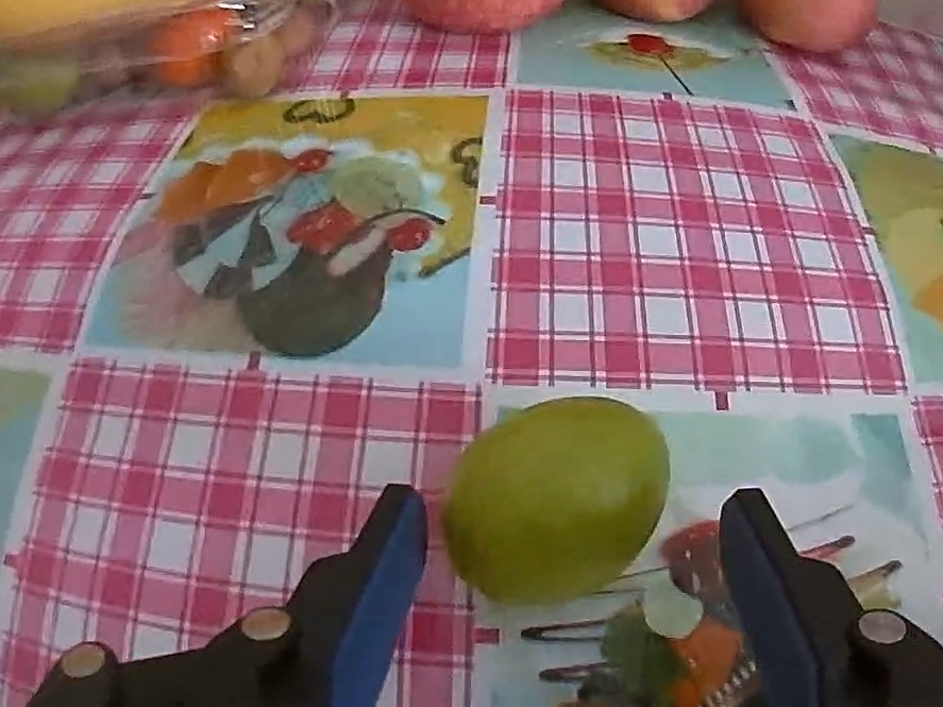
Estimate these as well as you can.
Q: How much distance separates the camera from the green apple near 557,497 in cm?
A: Roughly 11.6 centimetres from the viewpoint.
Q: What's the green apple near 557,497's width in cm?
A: Around 4.3 centimetres across.
